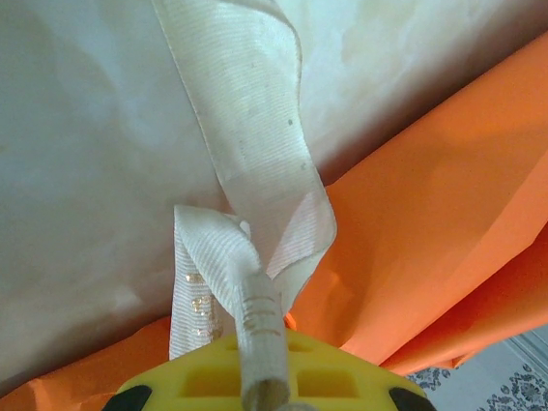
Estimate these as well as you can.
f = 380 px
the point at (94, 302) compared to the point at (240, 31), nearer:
the point at (240, 31)
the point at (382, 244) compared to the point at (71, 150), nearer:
the point at (71, 150)
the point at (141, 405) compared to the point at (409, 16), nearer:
the point at (141, 405)
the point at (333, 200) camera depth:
0.11 meters
